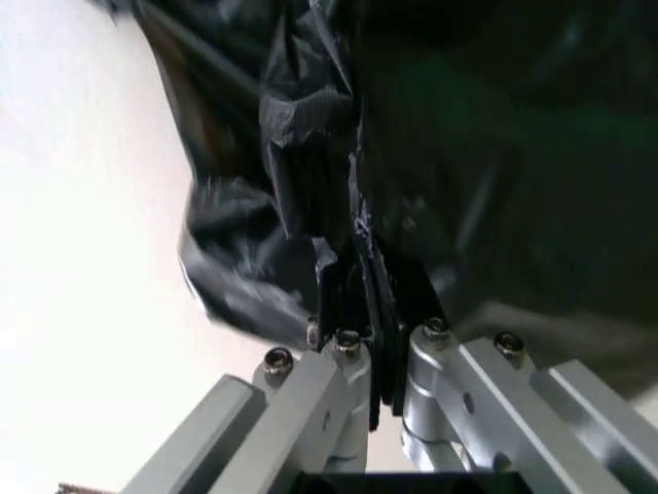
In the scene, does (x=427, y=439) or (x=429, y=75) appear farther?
(x=429, y=75)

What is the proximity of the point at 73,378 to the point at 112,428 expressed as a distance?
0.07 metres

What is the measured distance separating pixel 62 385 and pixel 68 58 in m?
0.28

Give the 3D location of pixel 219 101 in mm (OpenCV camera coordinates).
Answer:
(-53, -55, 167)

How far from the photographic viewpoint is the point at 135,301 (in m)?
0.29

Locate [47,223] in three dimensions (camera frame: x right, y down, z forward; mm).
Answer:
(-211, -14, 250)

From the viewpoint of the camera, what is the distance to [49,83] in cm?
20.1

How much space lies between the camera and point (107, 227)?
0.25 metres

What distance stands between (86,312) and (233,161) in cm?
21.7

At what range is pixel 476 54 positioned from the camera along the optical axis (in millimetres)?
165

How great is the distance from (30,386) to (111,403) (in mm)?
81

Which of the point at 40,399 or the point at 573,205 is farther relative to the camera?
the point at 40,399

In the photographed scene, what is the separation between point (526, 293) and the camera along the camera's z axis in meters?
0.21

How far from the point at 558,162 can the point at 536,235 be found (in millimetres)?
34

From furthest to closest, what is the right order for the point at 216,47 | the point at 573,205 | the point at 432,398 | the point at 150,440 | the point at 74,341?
the point at 150,440
the point at 74,341
the point at 573,205
the point at 216,47
the point at 432,398

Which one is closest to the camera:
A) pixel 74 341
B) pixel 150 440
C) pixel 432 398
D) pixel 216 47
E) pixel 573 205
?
pixel 432 398

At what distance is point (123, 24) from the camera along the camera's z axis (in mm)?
184

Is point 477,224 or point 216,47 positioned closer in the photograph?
point 216,47

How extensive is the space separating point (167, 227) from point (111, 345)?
0.14 metres

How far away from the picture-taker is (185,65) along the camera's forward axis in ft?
0.54

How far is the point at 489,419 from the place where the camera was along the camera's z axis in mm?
70

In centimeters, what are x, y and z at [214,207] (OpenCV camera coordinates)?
(-6.0, -1.6, 17.9)

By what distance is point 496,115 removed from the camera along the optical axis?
174mm
